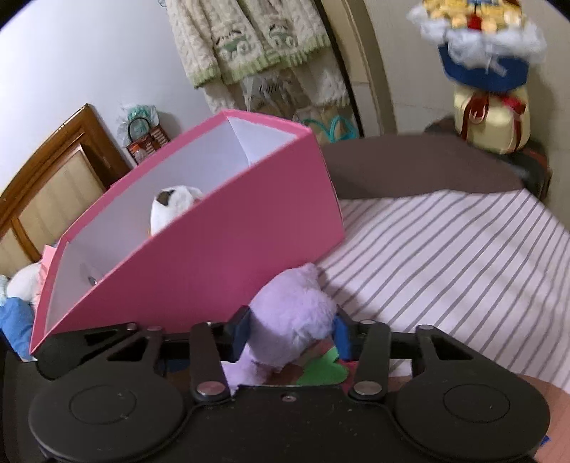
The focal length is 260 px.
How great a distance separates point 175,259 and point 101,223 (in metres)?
0.23

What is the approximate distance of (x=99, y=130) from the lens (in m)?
1.10

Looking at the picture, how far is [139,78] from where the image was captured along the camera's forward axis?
106.3 centimetres

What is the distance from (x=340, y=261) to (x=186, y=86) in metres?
1.52

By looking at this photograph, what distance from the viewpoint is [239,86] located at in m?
0.92

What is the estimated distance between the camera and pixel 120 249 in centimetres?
32.8

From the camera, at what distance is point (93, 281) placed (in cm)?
29.6

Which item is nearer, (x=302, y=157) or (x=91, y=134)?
(x=302, y=157)

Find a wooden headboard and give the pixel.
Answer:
(53,178)

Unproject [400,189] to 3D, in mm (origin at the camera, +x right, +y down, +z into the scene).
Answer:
(118, -66, 258)

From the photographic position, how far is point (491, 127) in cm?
38.1

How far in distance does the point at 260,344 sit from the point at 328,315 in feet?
0.12

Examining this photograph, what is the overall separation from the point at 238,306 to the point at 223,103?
94.7 centimetres

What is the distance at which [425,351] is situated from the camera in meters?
0.07

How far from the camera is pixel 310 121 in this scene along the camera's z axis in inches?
39.67

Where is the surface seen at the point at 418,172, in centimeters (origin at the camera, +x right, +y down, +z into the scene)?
(15.0, -9.2, 27.1)

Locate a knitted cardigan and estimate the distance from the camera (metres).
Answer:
[249,39], 0.712 metres

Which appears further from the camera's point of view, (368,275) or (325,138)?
(325,138)

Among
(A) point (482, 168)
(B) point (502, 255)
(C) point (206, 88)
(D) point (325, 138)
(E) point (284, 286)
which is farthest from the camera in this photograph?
(D) point (325, 138)
